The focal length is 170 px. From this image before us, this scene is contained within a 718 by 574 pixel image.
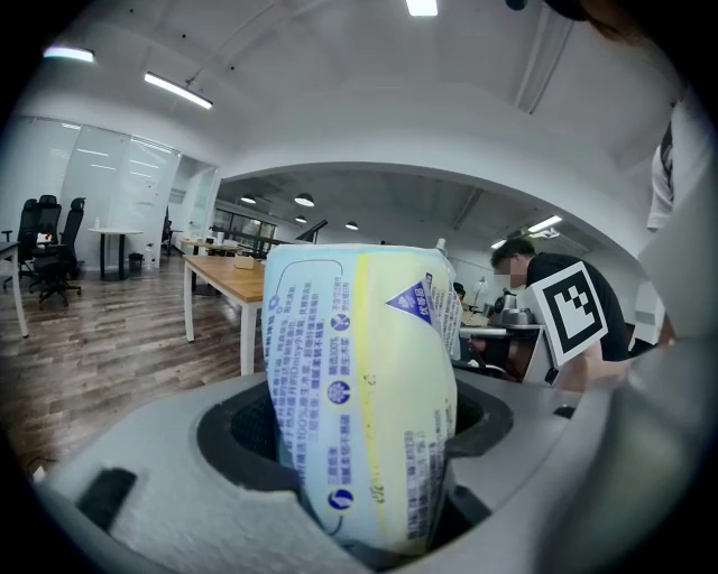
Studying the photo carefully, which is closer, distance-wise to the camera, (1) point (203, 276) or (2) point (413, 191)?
(1) point (203, 276)

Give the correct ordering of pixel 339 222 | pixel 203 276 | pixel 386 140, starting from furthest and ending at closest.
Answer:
pixel 339 222 → pixel 386 140 → pixel 203 276

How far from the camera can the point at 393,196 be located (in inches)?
215.37

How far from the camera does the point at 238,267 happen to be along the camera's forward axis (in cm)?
103.6

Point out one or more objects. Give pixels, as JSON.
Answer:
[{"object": "puffy white-and-yellow plastic packet", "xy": [366, 391]}]

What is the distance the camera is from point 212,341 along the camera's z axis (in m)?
1.224

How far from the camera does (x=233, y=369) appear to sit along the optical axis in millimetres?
1051

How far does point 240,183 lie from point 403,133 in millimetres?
5794

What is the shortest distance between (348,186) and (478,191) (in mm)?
4053

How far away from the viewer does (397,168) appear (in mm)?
1645

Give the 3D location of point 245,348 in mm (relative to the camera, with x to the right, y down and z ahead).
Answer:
(-564, 303, 715)

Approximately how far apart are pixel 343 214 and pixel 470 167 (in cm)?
671.9

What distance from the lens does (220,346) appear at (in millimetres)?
1207

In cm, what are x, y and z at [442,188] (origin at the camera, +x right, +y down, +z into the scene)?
(231.5, -274.4, 405.9)

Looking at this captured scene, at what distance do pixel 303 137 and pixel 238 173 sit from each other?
66.26 inches

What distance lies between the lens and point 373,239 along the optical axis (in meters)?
7.267

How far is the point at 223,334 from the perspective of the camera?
139.1 cm

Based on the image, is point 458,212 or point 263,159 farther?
point 458,212
